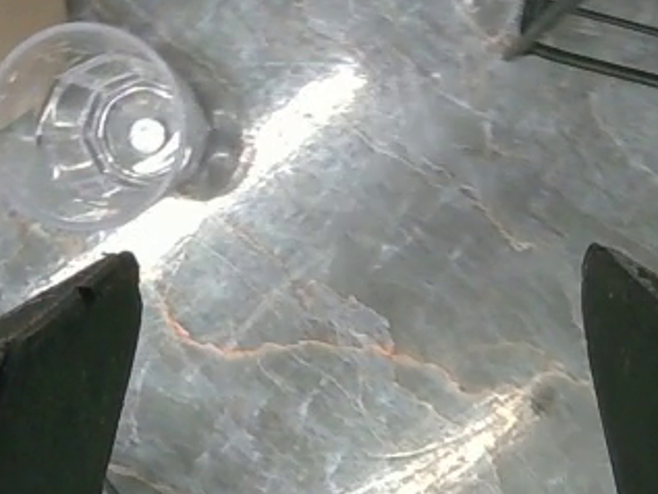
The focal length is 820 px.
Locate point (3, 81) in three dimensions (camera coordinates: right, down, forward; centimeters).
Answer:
(-10.1, -5.1, 25.4)

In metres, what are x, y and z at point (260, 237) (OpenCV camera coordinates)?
(-0.027, -0.004, 0.322)

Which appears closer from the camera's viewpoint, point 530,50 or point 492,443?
point 530,50

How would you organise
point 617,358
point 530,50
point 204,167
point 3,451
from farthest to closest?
point 204,167, point 530,50, point 617,358, point 3,451

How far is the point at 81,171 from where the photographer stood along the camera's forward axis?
1.051ft

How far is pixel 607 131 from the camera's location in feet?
1.007

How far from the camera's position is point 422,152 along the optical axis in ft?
1.027

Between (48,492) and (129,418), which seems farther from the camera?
(129,418)

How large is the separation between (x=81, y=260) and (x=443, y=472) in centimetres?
16.5

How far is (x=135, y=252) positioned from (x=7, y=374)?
23.0 cm

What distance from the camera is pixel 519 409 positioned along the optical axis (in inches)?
12.67

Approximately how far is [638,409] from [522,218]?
19.9 cm

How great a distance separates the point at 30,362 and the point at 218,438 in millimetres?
234

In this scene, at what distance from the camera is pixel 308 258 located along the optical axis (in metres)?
0.321

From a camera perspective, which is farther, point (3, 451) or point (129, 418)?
point (129, 418)

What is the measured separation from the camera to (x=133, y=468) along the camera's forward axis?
0.336m

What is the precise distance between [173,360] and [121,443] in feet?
0.131

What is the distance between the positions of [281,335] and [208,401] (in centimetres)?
3.9

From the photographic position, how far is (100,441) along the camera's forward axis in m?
0.134

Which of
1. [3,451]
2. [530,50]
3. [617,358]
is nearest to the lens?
[3,451]

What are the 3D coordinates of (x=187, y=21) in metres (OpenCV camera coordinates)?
(-0.055, -0.088, 0.314)

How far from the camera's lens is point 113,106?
314 mm

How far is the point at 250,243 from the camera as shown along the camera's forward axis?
1.057ft
